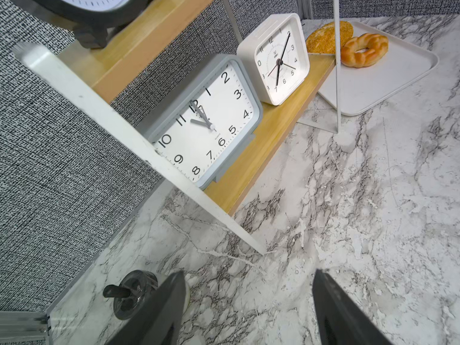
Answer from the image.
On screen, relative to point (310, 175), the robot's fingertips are lower.
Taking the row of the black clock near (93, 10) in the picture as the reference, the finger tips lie below it.
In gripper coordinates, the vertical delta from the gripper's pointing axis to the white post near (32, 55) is 9 cm up.
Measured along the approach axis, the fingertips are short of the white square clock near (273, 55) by 24 cm.
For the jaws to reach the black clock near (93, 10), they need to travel 11 cm to the left, 12 cm up and 11 cm forward.
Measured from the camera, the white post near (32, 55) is 9 cm away.
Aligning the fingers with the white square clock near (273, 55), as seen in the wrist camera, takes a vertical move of 9 cm up.
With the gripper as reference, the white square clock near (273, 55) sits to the right.
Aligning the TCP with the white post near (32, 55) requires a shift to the left.
